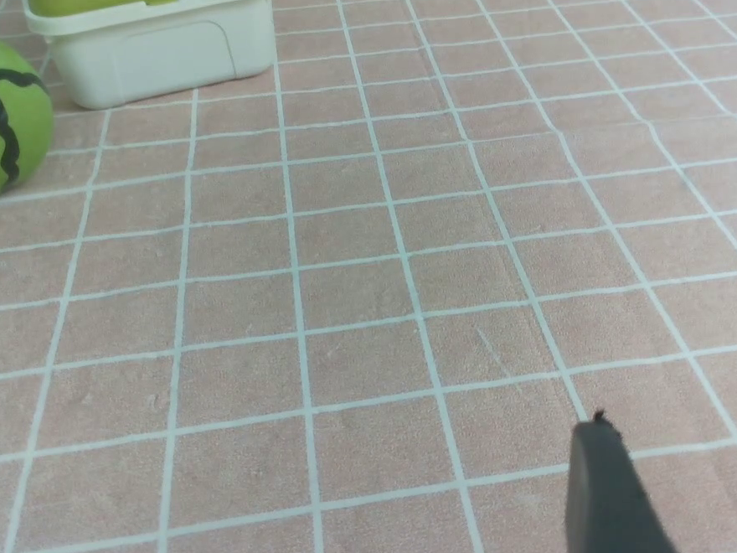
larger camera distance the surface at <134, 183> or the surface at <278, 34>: the surface at <278, 34>
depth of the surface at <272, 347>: 29.2 cm
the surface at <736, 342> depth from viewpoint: 27.4 cm
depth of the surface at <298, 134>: 41.3 cm
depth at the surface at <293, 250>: 33.7 cm
